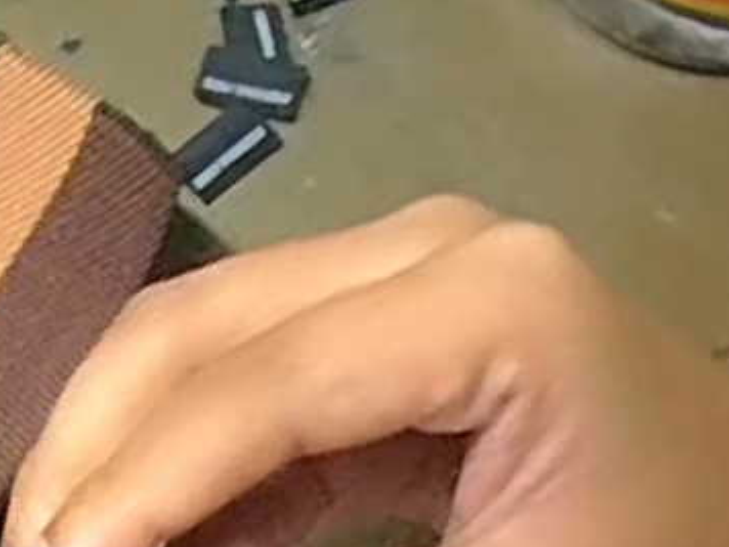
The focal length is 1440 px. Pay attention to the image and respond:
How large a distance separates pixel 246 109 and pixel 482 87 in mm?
55

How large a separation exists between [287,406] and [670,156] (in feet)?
0.59

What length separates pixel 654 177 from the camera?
0.33 m

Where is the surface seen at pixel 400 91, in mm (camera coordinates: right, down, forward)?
(8, -43, 338)

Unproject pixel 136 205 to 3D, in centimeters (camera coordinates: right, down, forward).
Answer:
(-4.4, -1.3, 27.6)

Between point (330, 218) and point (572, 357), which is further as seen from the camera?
point (330, 218)

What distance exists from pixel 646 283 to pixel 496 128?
49 millimetres

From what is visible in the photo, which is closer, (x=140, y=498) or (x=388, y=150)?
(x=140, y=498)

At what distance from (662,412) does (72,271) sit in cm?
12.5

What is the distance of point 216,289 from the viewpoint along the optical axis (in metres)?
0.20

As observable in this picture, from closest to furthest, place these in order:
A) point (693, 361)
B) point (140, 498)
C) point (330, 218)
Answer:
point (140, 498) → point (693, 361) → point (330, 218)

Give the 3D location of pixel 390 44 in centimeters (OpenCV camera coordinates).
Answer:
(0.6, -5.5, 34.3)

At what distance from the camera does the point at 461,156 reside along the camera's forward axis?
0.33 metres

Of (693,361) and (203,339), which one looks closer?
(203,339)

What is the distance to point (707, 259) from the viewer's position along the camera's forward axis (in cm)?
32.9

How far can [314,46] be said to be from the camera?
1.125ft

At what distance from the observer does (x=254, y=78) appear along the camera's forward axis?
13.20 inches

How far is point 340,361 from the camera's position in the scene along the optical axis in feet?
0.60

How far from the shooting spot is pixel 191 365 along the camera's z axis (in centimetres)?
19.2

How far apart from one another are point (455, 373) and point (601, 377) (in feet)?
0.07

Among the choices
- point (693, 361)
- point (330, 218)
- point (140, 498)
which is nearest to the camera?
point (140, 498)

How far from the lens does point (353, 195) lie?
326 mm
